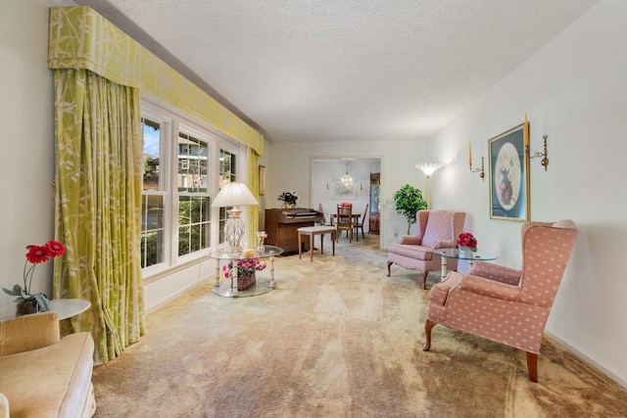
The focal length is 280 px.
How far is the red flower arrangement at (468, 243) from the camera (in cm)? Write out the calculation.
Endpoints: (456, 241), (477, 241)
Actual size ≈ 21.1 cm
Apparent size = 477 - 456 = 21 px
Depth = focal length · actual size / apparent size = 280 · 21.1 / 21 = 281.3 cm
